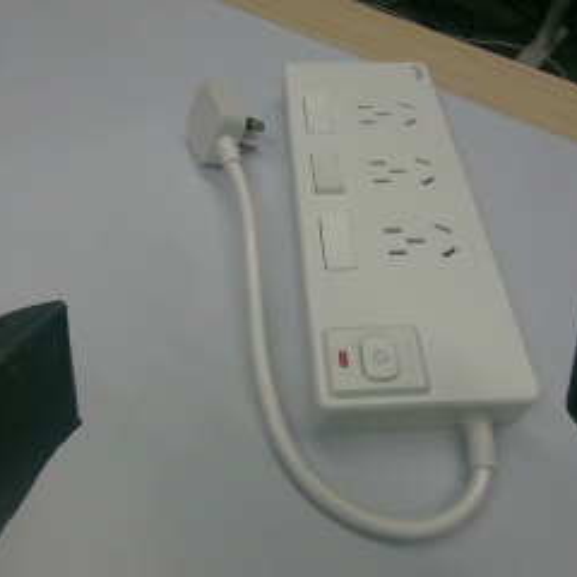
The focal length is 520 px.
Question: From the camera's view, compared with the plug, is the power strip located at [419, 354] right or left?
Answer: right

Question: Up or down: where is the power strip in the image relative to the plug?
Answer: down

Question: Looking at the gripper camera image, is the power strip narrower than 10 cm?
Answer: yes

